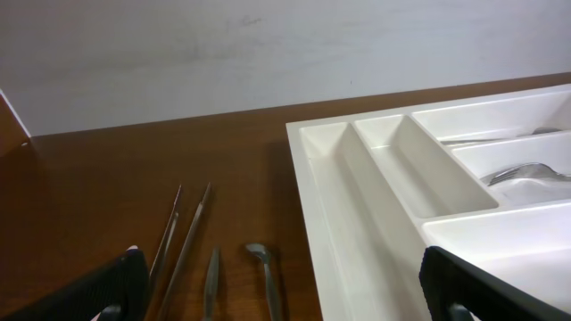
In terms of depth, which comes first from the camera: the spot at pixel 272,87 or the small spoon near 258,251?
The small spoon near 258,251, it seems.
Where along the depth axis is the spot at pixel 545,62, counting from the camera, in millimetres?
About 594 mm.
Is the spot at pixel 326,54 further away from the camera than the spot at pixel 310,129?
Yes
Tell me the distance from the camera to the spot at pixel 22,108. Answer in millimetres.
It's about 576 mm away.
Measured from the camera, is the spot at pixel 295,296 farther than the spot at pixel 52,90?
No
